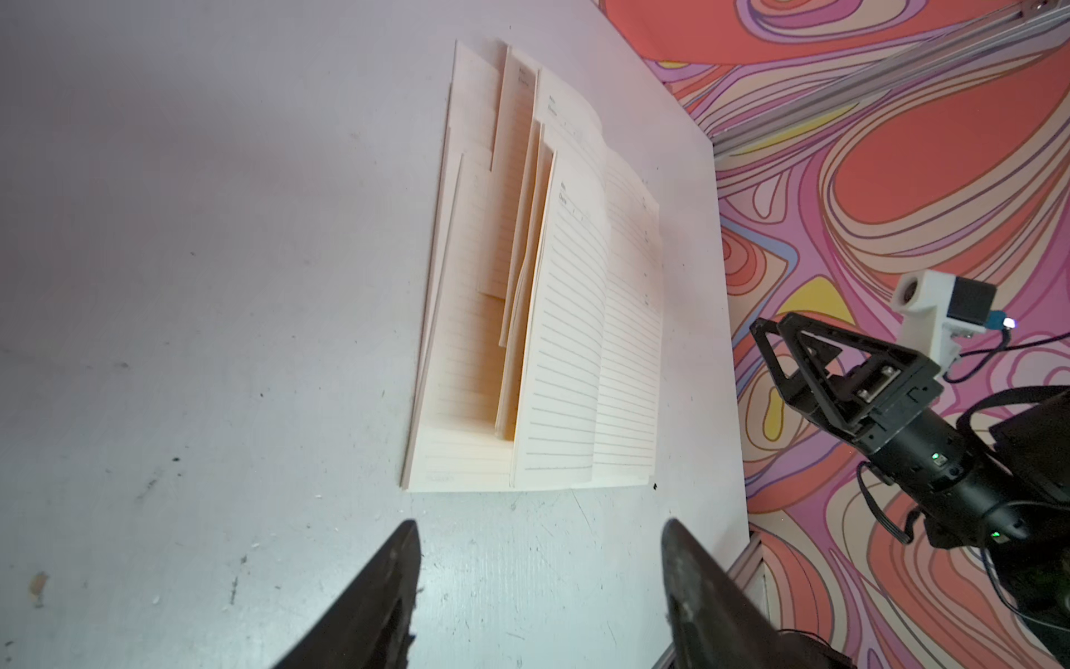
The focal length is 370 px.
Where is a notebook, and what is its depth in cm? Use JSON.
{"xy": [540, 344], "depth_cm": 24.1}
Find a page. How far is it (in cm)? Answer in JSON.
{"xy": [566, 312], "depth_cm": 26.6}
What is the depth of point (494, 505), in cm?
26.3
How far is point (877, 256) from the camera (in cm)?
61.3
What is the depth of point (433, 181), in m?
0.253
